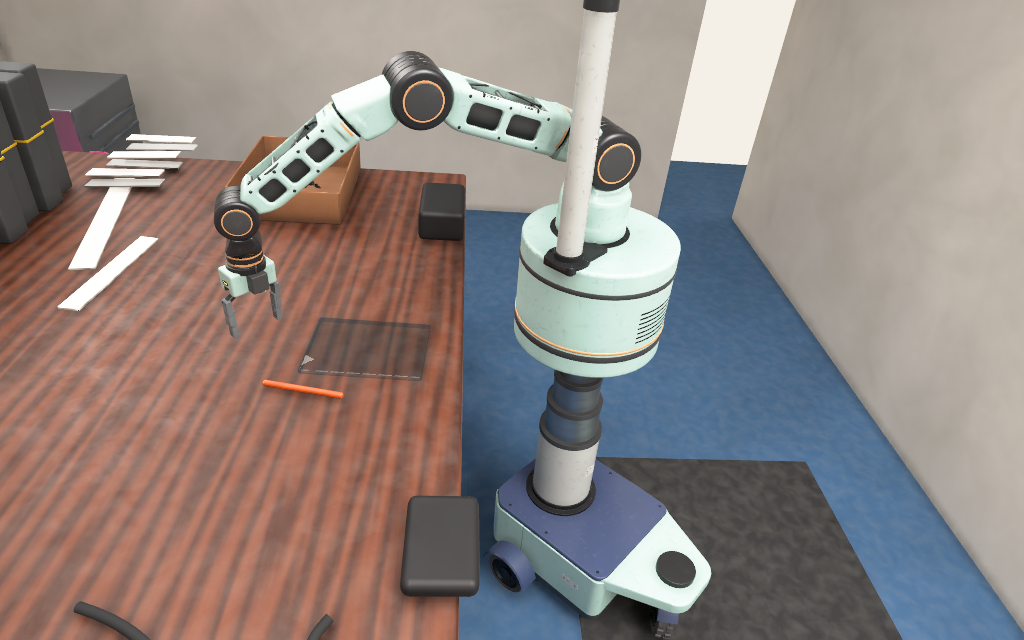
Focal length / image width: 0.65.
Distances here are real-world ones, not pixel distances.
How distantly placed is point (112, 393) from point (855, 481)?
2.279m

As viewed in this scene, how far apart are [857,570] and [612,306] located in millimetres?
1349

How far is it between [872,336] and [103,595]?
8.716 feet

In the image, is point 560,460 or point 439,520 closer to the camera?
point 439,520

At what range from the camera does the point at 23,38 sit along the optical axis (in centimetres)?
325.3

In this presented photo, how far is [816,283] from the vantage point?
3100 millimetres

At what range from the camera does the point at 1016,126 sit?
2020 millimetres

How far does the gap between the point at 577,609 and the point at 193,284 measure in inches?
50.91

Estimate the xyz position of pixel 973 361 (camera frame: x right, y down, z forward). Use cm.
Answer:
(147.0, 13.2, 215.0)

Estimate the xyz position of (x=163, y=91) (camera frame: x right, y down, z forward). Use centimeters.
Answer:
(-176.9, -116.0, 342.6)

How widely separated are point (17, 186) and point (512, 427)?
163.9cm

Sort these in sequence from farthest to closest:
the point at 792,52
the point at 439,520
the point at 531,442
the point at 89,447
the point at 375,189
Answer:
the point at 792,52, the point at 531,442, the point at 375,189, the point at 89,447, the point at 439,520

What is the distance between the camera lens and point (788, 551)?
2.083 metres

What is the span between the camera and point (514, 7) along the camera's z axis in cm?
328.2

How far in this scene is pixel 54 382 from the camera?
1.334 m

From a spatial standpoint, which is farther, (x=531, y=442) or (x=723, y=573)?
(x=531, y=442)

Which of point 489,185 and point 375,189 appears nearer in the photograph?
point 375,189

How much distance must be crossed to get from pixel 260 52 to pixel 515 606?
287.1cm

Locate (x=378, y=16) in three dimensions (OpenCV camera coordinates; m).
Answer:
(-0.648, -1.473, 3.275)

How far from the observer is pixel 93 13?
320.6cm

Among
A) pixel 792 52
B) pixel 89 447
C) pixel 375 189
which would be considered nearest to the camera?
pixel 89 447

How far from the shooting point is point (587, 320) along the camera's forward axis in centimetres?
137.2

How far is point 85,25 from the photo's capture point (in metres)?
3.234
